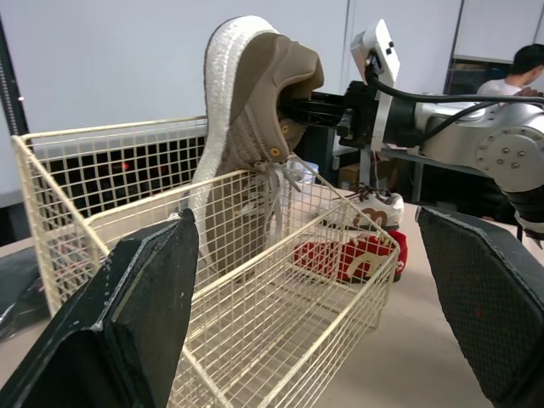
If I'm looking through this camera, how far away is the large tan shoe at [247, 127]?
0.290 meters
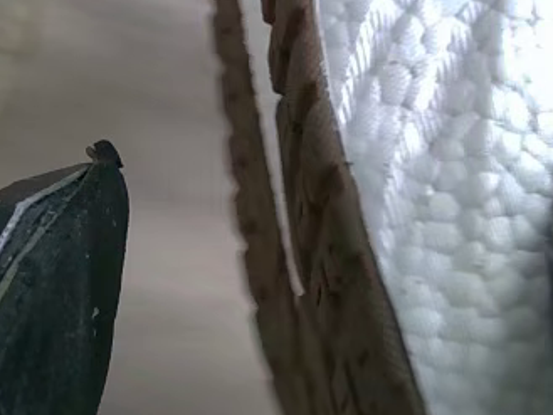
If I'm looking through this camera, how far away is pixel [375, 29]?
0.078 meters
